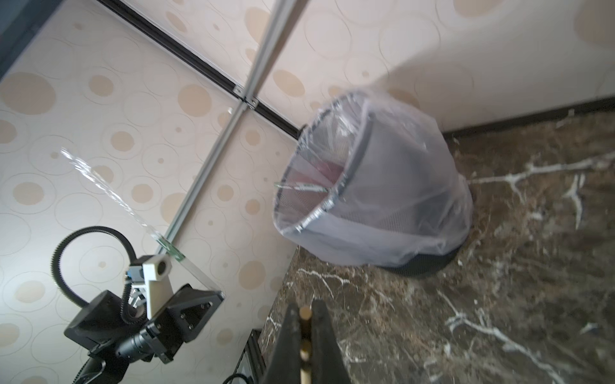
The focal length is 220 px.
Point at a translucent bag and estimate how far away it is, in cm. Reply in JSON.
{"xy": [372, 202], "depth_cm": 25.2}
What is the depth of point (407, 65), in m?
0.42
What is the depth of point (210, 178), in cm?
77.2
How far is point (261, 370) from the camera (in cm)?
67.6
